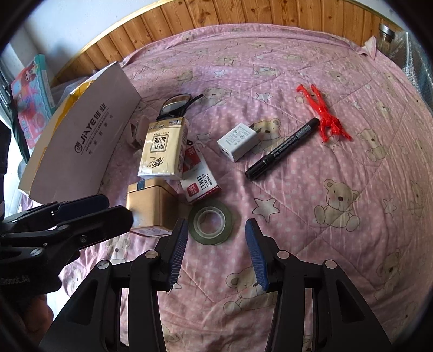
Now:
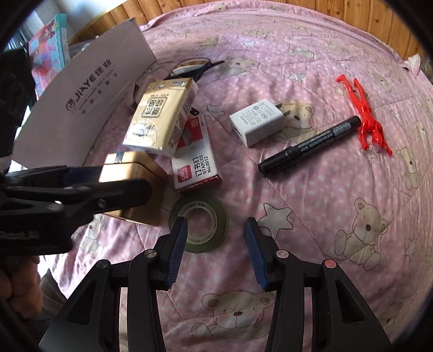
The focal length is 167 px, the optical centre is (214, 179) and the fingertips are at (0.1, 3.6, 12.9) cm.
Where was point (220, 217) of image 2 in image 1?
[226, 215]
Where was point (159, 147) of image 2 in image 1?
[171, 173]
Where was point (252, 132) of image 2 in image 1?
[236, 151]
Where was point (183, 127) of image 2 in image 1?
[184, 156]
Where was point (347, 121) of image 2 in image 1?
[307, 124]
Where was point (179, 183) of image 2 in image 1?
[190, 197]
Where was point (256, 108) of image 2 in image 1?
[236, 132]
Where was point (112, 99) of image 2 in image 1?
[112, 139]
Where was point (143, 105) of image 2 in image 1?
[149, 143]
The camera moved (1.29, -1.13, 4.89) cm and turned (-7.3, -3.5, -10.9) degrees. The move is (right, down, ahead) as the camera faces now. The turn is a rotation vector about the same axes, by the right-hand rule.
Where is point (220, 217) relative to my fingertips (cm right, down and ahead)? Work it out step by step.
Same point in image 1: (226, 215)
Lens distortion: small
Without the rotation = (226, 215) rotated by (7.3, 3.5, 10.9) degrees = (231, 196)
Parallax in y = 196 - 217 = -21 px
Pixels from centre = 196 - 179 = 17 px
Depth = (focal length × move down - pixels from centre × move ahead) / parallax = (167 × (-1.13) - 17 × 4.89) / (-21) = (-188.71 - 83.13) / (-21) = -271.84 / (-21) = 12.9 cm
Right of the camera = (x - centre x) × depth / focal length = (220 - 214) × 12.9 / 167 = 0.5 cm
Down from the camera = (y - centre y) × depth / focal length = (217 - 179) × 12.9 / 167 = 2.9 cm
From the fingertips = (right, down, depth) - fingertips = (0.5, 2.9, 12.9) - (0.1, 3.6, 12.9) = (0.4, -0.7, 0.0) cm
If I closed now, would that point be between the fingertips? yes
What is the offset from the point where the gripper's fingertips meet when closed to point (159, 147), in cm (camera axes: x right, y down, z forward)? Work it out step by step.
Same point in image 1: (171, 173)
Lens distortion: too large to triangulate
Depth by eye ≈ 12.7 cm
Right of the camera ≈ -4.3 cm
Down from the camera ≈ -2.6 cm
From the fingertips = (right, down, depth) - fingertips = (-4.3, -2.6, 12.7) - (0.1, 3.6, 12.9) = (-4.4, -6.2, -0.2) cm
If I closed now, would that point be between the fingertips? no
